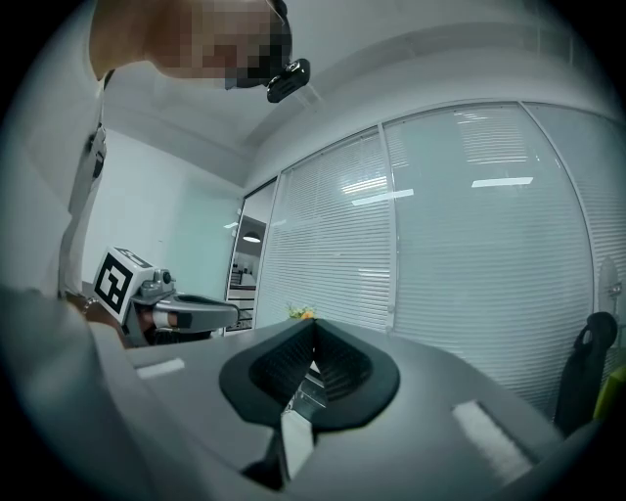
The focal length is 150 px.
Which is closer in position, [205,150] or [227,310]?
[227,310]

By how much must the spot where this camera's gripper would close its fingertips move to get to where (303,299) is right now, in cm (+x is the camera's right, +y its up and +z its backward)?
(-6.0, -28.9, -83.3)

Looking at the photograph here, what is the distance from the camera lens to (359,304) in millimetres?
710

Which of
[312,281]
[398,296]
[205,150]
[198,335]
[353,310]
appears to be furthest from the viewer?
[205,150]

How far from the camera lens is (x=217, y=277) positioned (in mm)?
1757

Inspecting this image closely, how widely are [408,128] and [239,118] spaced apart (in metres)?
2.335

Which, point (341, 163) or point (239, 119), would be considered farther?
point (239, 119)

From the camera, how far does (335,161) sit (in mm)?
1044

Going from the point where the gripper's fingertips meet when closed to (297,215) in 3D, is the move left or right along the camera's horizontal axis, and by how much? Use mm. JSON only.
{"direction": "left", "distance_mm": 123}

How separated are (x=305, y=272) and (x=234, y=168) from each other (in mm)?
2088

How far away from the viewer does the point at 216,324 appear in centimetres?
14.6

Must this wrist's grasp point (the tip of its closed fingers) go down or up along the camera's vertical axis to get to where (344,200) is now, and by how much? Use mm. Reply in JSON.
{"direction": "up", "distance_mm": 361}

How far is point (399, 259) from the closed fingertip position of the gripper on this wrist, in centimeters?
66.3

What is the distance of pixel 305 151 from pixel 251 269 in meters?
2.126

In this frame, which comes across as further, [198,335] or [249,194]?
[249,194]

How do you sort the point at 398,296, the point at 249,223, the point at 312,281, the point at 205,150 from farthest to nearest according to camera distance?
the point at 249,223 > the point at 205,150 > the point at 312,281 > the point at 398,296

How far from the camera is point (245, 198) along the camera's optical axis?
2040mm

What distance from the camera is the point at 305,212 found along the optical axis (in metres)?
1.119

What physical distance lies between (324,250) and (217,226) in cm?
164.5

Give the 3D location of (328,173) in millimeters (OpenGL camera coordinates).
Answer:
(110, 572, -1066)

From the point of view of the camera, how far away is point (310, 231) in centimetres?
104.2

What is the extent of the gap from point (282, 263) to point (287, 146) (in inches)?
55.80

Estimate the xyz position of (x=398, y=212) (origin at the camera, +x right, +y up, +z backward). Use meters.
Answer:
(0.426, 0.177, -0.676)

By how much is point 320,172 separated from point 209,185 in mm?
1615

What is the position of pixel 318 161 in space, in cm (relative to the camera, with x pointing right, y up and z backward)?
(3.9, 74.5, -117.6)

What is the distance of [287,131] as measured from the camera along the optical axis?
5.566 feet

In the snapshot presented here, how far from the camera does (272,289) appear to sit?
116.0 centimetres
